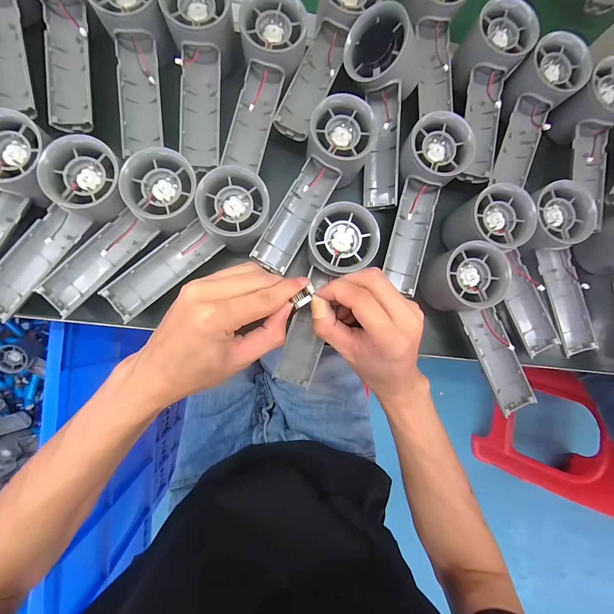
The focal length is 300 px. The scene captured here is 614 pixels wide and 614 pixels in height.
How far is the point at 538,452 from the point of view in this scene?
121.1 cm

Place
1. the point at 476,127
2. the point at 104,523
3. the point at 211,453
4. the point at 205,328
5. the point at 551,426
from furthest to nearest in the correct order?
the point at 551,426 → the point at 104,523 → the point at 211,453 → the point at 476,127 → the point at 205,328

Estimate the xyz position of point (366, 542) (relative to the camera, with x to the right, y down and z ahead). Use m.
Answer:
(0.059, 0.234, 0.295)

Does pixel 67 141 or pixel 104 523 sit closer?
pixel 67 141

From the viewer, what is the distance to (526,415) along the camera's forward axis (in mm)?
1217

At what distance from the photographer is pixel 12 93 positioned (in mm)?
258

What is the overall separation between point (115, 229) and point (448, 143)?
0.30 meters

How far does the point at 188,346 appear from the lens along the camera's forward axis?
7.55 inches

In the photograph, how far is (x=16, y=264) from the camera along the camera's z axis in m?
0.25

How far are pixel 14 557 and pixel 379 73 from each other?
479mm

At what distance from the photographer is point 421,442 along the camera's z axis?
279 mm

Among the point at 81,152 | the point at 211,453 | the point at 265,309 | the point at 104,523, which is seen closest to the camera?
the point at 265,309

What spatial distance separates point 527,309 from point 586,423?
1083 mm

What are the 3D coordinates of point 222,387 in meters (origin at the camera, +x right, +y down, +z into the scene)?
(-0.123, 0.116, 0.430)

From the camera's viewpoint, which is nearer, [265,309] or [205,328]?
[205,328]

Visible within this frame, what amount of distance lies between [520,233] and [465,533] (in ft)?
0.95

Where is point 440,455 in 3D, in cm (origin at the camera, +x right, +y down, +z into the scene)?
(12.8, 14.3, 28.5)

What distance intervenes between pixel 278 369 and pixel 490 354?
19.8cm

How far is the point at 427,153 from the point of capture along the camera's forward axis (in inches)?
10.34

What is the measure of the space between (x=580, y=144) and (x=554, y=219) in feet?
0.32

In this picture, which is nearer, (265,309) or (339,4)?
(265,309)

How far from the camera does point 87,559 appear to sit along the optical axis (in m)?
0.43

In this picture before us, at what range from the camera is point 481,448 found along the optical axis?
998 mm
